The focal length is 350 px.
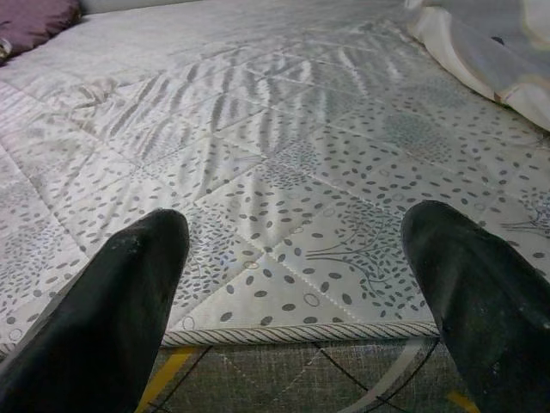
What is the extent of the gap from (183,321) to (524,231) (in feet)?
0.86

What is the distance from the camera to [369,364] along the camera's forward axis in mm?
217

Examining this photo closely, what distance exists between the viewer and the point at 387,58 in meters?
0.60

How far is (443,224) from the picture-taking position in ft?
0.28

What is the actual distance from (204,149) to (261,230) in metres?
0.17

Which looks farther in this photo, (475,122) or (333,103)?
(333,103)

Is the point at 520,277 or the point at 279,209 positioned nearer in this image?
the point at 520,277

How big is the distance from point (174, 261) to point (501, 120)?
44.1cm

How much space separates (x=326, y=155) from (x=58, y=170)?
1.033 feet

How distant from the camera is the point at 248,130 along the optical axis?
0.44m

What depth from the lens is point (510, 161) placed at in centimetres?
34.5

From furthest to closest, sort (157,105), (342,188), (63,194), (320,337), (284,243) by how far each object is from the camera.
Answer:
(157,105) > (63,194) > (342,188) > (284,243) > (320,337)

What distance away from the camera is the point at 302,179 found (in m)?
0.35

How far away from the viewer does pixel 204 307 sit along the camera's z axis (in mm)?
242

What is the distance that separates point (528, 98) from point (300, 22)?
63.7 centimetres

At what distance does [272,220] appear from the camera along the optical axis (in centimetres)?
30.3

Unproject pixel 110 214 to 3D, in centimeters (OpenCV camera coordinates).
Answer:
(-15.9, 0.8, 33.6)

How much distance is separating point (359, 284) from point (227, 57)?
23.24 inches

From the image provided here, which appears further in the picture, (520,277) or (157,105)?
(157,105)

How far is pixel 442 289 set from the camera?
81mm

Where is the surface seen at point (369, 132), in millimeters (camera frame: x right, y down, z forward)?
(108, -85, 405)

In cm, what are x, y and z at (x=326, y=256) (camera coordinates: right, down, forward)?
(3.8, 3.8, 26.4)

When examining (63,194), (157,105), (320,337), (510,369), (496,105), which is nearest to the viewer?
(510,369)
